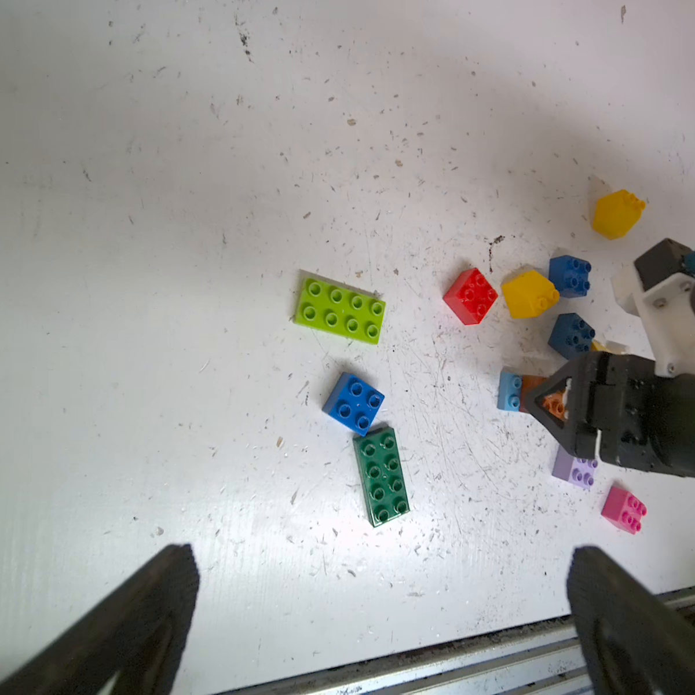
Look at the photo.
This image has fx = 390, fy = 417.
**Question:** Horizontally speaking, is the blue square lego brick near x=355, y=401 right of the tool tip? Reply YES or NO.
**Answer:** NO.

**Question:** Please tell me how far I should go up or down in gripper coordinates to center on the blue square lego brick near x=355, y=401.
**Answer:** 6.7 centimetres down.

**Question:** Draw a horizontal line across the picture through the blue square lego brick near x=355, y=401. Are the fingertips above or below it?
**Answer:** Below.

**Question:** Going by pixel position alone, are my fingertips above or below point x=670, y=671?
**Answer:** Above.

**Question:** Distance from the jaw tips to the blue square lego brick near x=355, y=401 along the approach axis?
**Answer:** About 16.6 centimetres.

